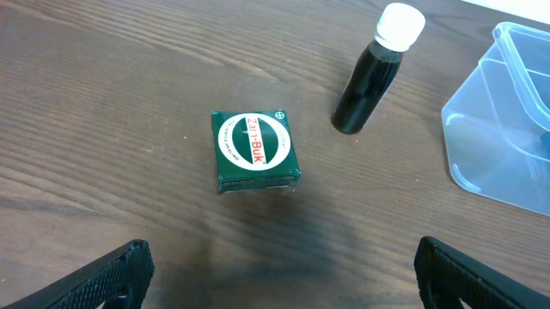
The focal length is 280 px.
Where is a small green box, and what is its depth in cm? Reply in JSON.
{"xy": [256, 161], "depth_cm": 20.6}
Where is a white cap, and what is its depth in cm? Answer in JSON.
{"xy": [401, 21], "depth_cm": 19.4}
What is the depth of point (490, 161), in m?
0.227
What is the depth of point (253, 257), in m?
0.193
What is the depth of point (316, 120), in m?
0.276
